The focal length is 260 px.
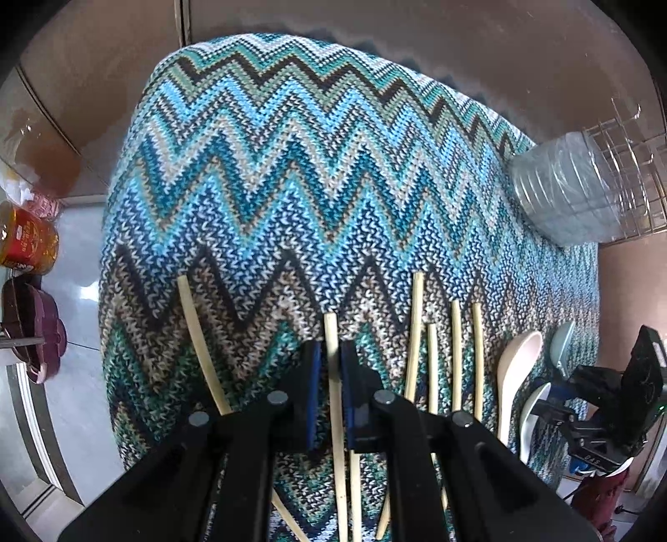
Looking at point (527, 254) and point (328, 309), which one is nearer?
point (328, 309)

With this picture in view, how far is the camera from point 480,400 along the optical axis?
0.142 meters

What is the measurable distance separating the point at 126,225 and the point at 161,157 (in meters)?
0.039

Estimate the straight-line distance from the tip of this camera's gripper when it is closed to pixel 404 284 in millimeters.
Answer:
53

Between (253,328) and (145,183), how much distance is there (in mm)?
90

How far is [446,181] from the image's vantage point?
157mm

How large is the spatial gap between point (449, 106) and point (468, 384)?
0.760 feet

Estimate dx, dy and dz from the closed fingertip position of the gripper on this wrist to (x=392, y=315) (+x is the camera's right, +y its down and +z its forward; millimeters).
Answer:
(33, -16, 2)

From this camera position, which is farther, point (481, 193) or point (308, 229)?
point (481, 193)

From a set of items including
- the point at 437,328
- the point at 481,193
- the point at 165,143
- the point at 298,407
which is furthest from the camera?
the point at 481,193

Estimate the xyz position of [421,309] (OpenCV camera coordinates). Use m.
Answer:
(0.050, 0.016, 0.134)

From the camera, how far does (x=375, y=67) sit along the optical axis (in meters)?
0.157

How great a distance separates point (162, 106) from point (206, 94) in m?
0.028

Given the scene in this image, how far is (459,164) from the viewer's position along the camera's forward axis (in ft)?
0.542

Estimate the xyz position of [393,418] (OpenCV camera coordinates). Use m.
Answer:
(0.019, 0.041, 0.066)

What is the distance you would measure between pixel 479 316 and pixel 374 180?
0.359 feet

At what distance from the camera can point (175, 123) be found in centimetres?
10.2

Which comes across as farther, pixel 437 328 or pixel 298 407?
pixel 437 328

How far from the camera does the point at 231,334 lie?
109 mm

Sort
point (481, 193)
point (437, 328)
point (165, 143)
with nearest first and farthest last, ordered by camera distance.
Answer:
point (165, 143) → point (437, 328) → point (481, 193)

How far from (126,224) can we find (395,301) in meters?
0.142

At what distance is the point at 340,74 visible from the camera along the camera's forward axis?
145 millimetres

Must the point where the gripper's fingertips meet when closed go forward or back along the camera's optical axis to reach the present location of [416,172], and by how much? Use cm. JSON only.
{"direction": "forward", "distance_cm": 1.9}

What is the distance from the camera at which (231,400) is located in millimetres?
105

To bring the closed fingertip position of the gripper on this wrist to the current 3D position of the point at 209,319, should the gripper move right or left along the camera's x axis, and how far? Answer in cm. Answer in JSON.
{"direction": "left", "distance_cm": 5.5}

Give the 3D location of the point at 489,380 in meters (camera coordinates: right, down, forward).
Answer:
(0.116, 0.073, 0.151)

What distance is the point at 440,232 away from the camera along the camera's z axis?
0.489 feet
